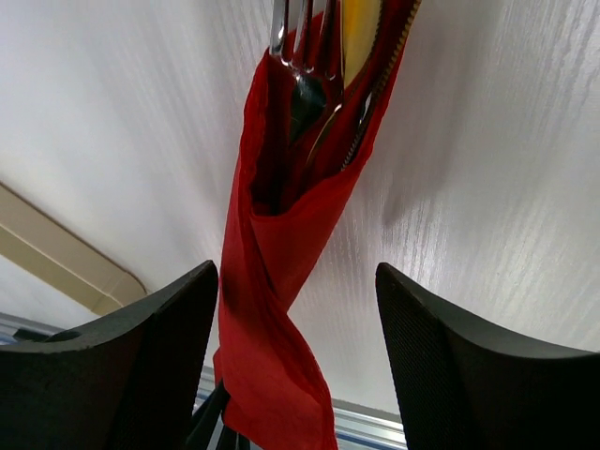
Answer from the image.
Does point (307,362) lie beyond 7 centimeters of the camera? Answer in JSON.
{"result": true}
